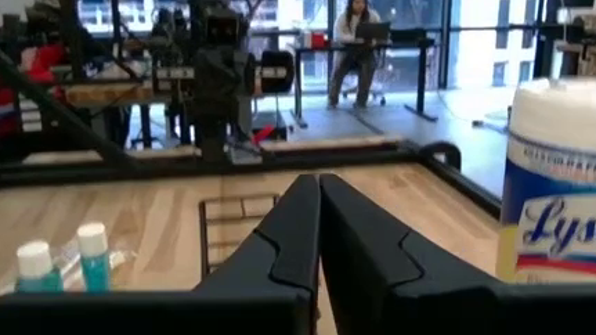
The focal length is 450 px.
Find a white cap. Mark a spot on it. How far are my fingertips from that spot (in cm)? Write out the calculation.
Where the fingertips would meet: at (327, 198), depth ≈ 10.9 cm
White cap: at (93, 230), depth ≈ 37.5 cm
Forward = object depth - fingertip depth = 37.5 - 10.9 = 26.6 cm
Right of the fingertips ≈ -16.9 cm
Down from the fingertips ≈ 7.3 cm
Total distance = sqrt(forward^2 + right^2 + down^2) = sqrt(26.6^2 + (-16.9)^2 + 7.3^2) = 32.3 cm
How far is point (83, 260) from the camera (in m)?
0.37
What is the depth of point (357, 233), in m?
0.07
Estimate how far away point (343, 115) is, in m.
4.26
